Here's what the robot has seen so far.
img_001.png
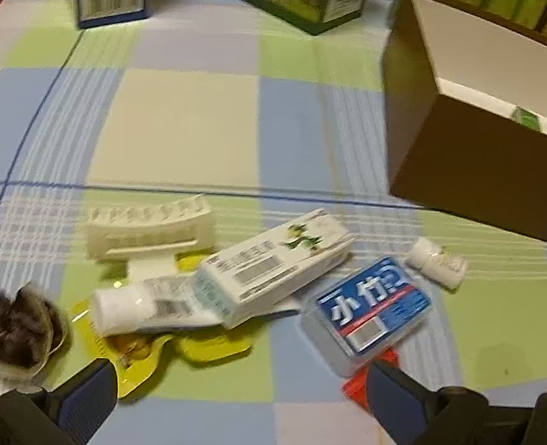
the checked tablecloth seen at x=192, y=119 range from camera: 44 centimetres
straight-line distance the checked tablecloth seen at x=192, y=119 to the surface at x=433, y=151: 22 centimetres
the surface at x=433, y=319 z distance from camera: 35 centimetres
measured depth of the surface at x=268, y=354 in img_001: 30 centimetres
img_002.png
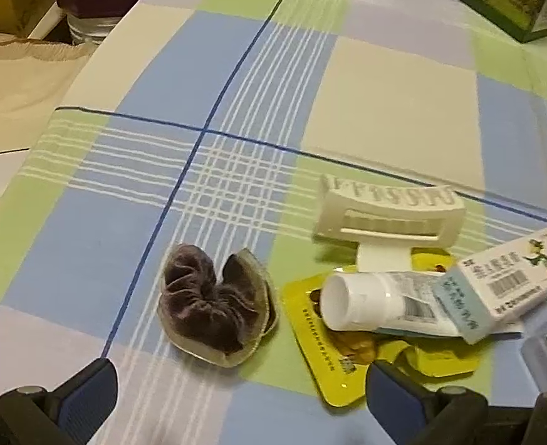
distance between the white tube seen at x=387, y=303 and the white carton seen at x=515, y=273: 9 centimetres
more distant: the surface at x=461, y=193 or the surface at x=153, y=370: The surface at x=461, y=193
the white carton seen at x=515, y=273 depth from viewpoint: 24 centimetres
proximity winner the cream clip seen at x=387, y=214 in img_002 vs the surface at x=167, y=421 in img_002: The surface at x=167, y=421 in img_002
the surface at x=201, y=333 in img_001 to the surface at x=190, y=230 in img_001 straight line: 7 centimetres
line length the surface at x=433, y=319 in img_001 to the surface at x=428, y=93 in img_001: 18 centimetres
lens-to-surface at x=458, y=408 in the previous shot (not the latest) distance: 9 centimetres
